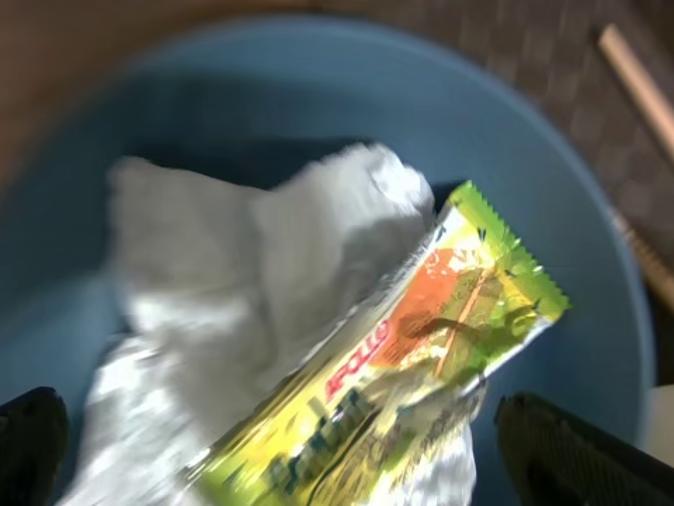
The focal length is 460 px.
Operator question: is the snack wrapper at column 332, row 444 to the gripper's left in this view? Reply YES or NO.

NO.

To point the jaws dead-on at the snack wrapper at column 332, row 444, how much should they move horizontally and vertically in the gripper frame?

Right 1.6cm, then down 4.1cm.

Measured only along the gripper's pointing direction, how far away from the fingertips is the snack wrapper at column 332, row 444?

2.8cm.

